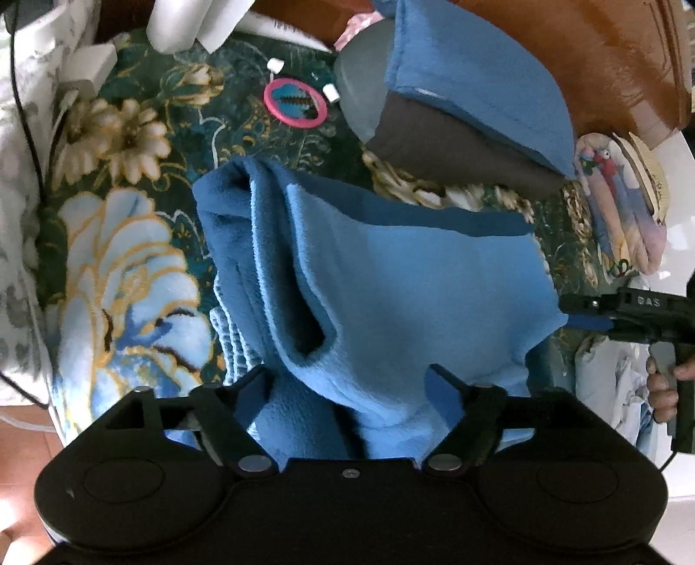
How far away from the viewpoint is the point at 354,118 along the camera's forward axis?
0.335m

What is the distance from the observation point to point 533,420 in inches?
3.25

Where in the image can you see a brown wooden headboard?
[608,57]

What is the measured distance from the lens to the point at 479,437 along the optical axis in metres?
0.069

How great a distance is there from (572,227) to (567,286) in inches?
7.94

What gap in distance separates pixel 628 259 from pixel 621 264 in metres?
0.030

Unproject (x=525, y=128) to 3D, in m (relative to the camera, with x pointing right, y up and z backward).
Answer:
(0.211, 0.198, -0.320)

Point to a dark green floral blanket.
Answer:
(126, 260)

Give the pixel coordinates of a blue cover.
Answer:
(469, 87)

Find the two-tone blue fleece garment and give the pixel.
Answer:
(391, 278)

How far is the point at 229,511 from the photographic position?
0.146ft

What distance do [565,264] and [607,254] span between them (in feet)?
1.368

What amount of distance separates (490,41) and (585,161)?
2.484 feet

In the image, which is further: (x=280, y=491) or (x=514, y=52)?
(x=514, y=52)

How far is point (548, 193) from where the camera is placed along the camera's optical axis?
512mm

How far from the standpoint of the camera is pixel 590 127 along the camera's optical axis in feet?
2.042

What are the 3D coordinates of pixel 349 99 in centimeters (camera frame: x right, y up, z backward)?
(-0.3, 22.3, -33.2)

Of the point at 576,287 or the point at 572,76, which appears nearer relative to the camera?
the point at 572,76

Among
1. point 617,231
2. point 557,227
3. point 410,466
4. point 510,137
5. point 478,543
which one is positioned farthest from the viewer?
point 617,231

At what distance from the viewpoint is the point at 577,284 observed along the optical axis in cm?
60.1

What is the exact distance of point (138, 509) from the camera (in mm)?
39
